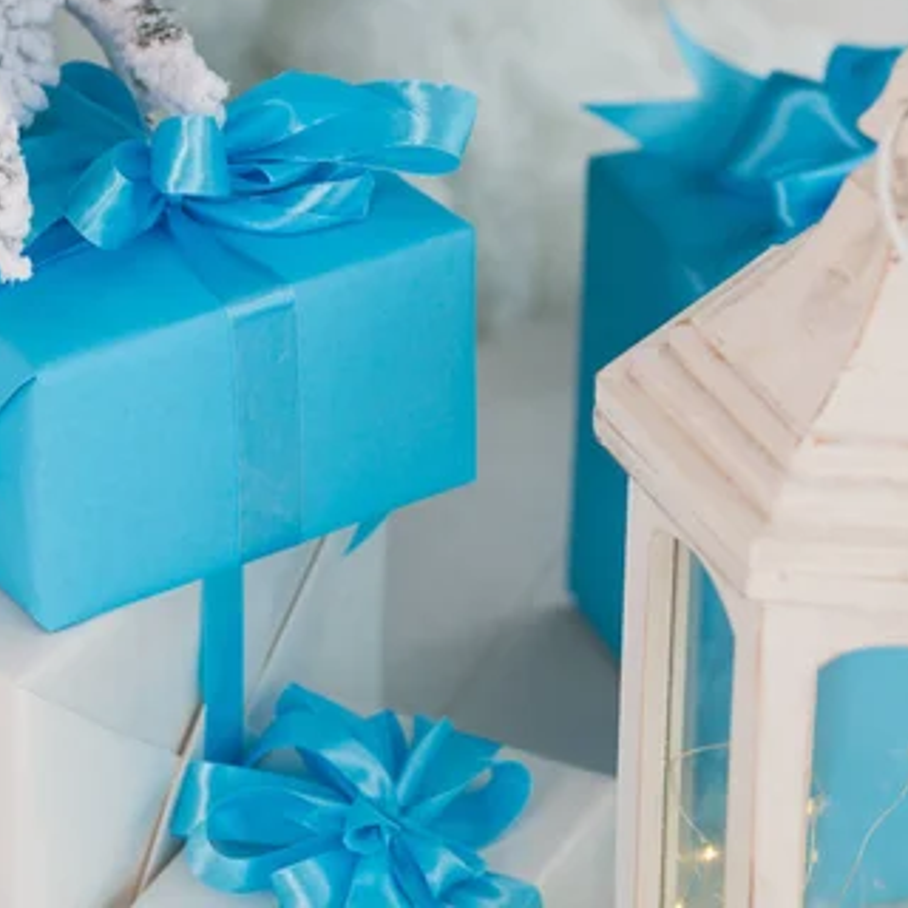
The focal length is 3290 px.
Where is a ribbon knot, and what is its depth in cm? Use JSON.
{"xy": [239, 151], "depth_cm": 111.9}
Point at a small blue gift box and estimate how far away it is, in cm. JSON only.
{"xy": [191, 344], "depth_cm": 106.5}
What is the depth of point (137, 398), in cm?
106.0
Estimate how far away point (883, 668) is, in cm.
89.0
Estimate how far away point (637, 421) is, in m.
0.923
